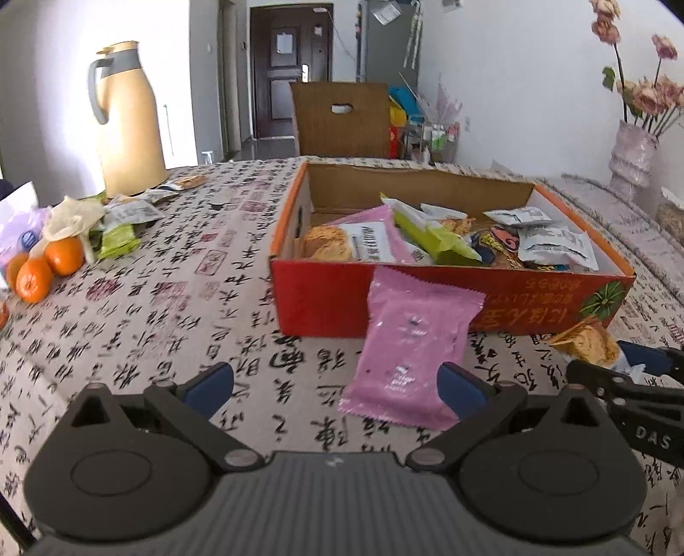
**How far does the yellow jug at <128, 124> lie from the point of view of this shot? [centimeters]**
43 cm

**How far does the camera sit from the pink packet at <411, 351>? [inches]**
7 in

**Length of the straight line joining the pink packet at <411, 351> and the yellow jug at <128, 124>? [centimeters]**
59 cm

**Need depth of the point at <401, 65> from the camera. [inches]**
95 in

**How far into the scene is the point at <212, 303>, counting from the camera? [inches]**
10 in

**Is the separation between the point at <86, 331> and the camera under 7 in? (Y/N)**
N

